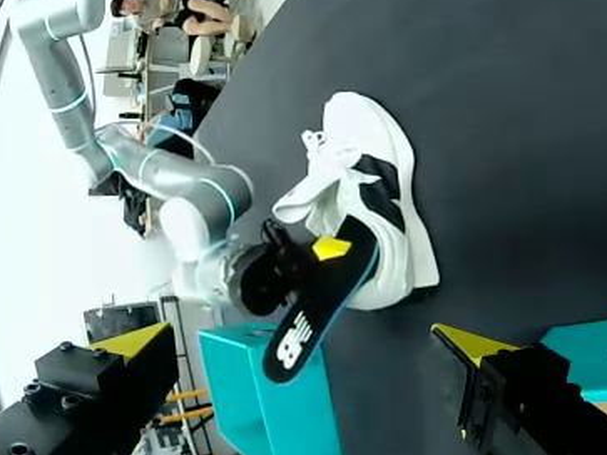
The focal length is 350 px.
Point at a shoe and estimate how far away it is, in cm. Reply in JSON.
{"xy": [360, 176], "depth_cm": 40.2}
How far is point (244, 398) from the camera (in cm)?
83.8
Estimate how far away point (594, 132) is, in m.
0.232
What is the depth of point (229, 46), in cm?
288.8
